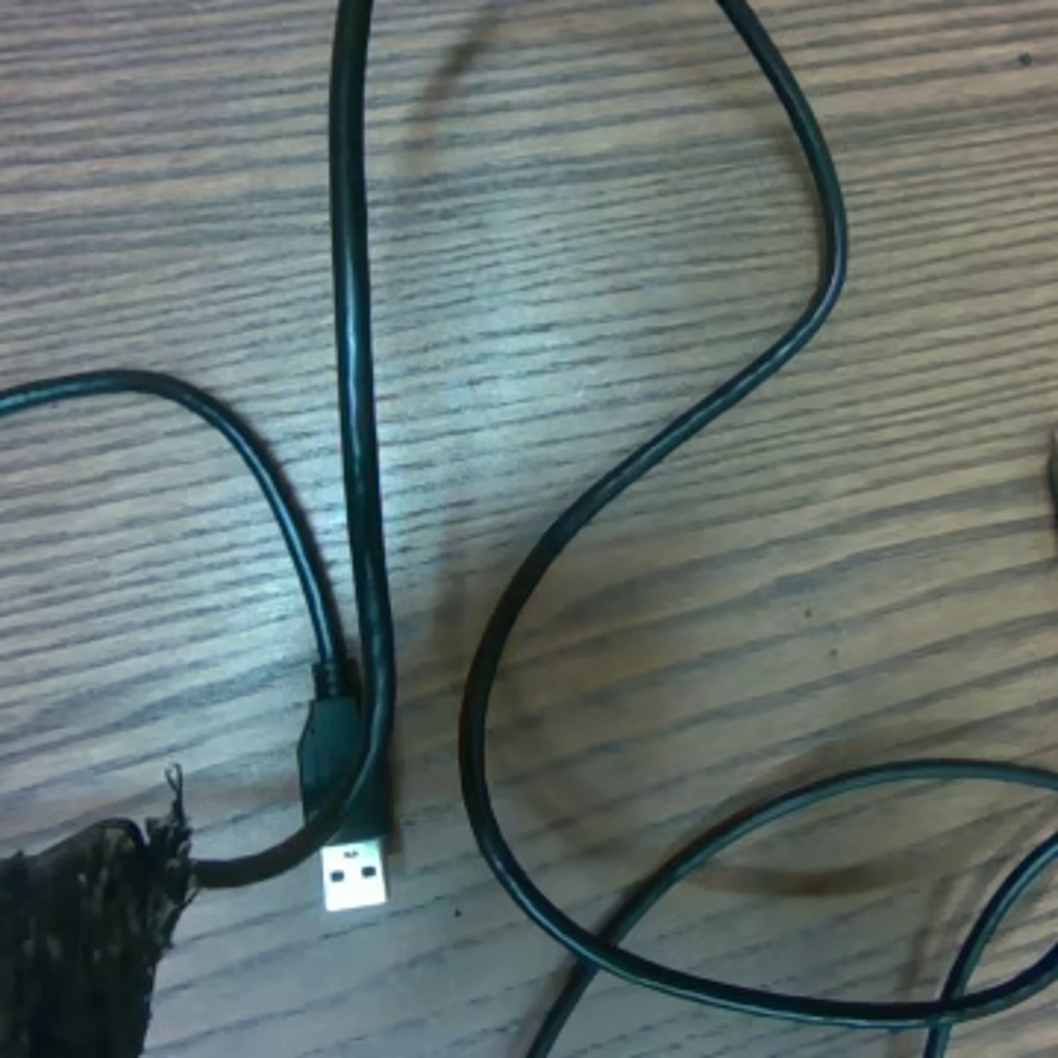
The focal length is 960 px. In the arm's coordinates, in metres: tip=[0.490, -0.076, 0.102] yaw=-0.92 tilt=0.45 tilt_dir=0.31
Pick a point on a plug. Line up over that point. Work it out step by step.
Plug: at (354, 880)
Where the gripper would land: (570, 688)
Error right in the image ≈ -0.042 m
Error up in the image ≈ -0.036 m
Image right, in the arm's axes = (cos(yaw), sin(yaw)) = (cos(-0.92), sin(-0.92)) = (0.606, -0.796)
Image up, in the arm's axes = (-sin(yaw), cos(yaw)) = (0.796, 0.606)
Move = error right × image right + error up × image up = -0.042 × (0.606, -0.796) + (-0.036) × (0.796, 0.606) = (-0.054, 0.012) m
Target = tip + move = (0.490, -0.076) + (-0.054, 0.012) = (0.436, -0.064) m
Distance to move = √((-0.054)² + 0.012²) = 0.055 m
Lined up before moving (within 0.02 m)? 0.055 ≥ 0.02, so no
